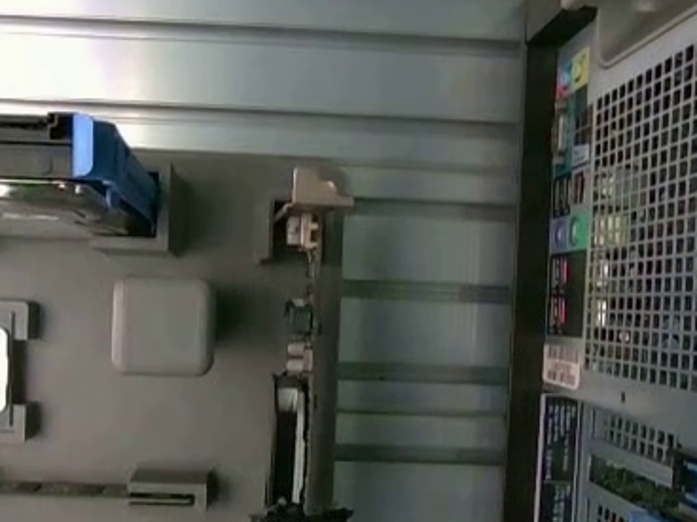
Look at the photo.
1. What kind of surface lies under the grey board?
A ridged, silvery metal surface
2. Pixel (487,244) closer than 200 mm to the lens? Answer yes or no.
No.
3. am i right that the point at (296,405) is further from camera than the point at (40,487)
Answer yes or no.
No.
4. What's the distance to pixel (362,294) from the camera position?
The camera is 360 mm from pixel (362,294).
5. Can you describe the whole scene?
A grey board with raised holders sits on a ridged metal surface, seen from above. A part with a blue end sits in a holder at the upper left, and a thin component stands on edge near the middle. Along the right is a computer case with colourful ports and a perforated metal panel.
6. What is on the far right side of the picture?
The back of a computer case
